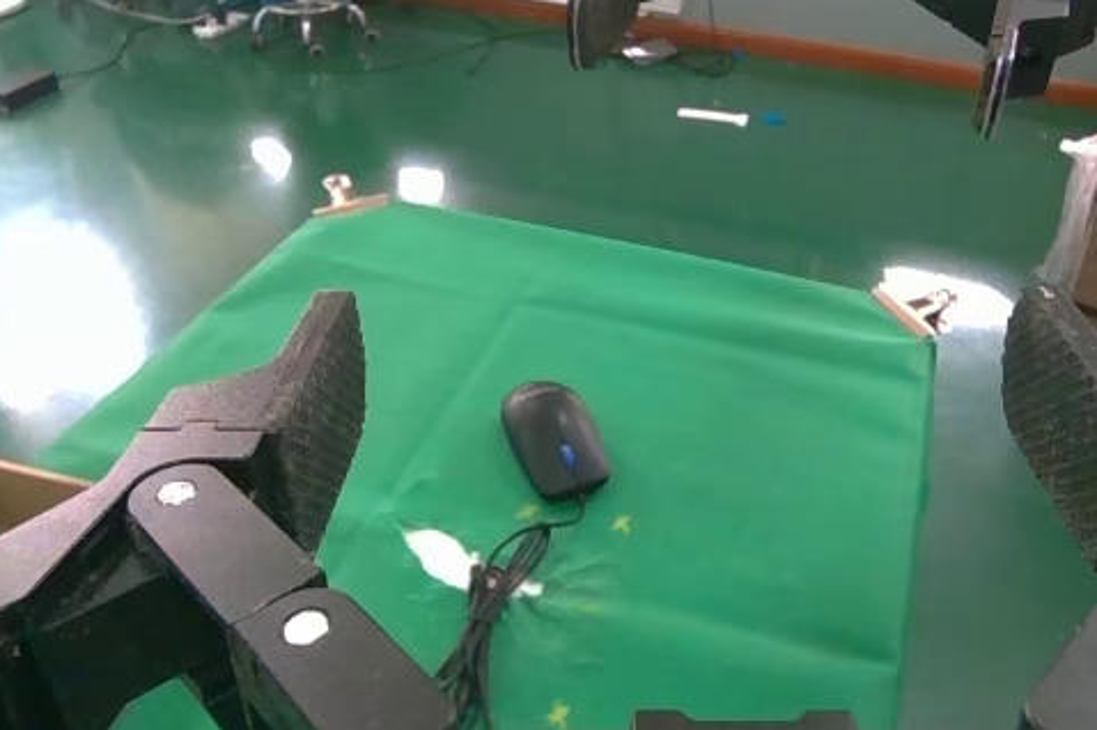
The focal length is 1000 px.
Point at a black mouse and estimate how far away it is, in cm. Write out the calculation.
Pixel: (558, 437)
Opposite edges: (533, 382), (576, 498)
Size in the image = √((576 - 533)² + (498 - 382)²) = 124 px
Physical size ≈ 8.4 cm
Distance from the camera = focal length · physical size / size in the image = 1000 · 8.4 / 124 = 67.7 cm
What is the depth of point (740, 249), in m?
2.451
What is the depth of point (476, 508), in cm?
66.1
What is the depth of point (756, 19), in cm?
341.4
